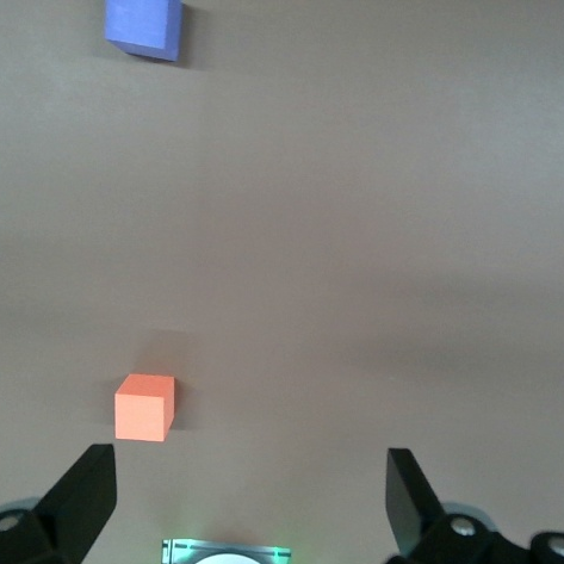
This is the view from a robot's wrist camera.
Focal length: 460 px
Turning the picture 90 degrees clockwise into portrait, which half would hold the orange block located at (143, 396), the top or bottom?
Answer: top
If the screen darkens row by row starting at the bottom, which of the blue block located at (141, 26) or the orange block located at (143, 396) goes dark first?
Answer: the orange block
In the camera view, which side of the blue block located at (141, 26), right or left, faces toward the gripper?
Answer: right
